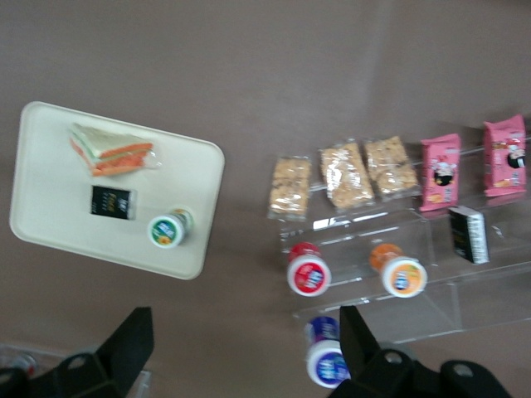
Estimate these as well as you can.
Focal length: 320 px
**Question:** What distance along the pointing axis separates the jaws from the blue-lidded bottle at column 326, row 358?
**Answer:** Close to 207 millimetres.

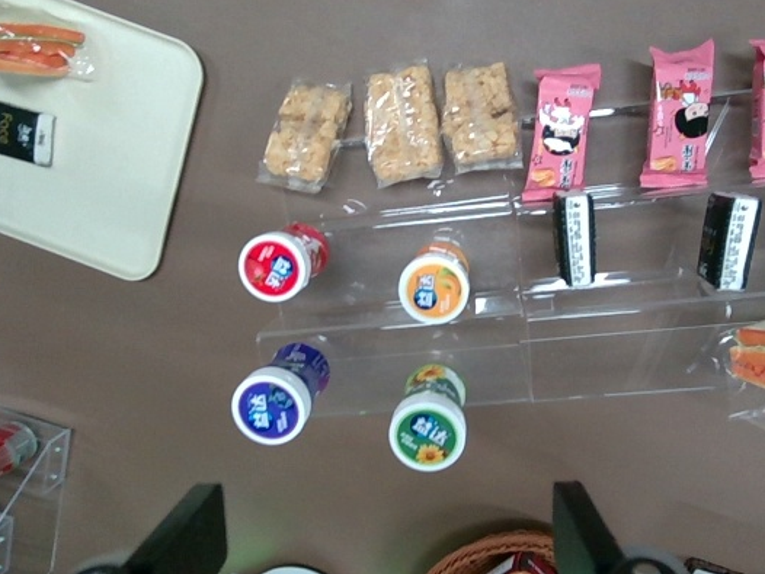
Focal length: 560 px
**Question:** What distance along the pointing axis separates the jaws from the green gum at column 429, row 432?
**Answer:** Close to 234 millimetres.

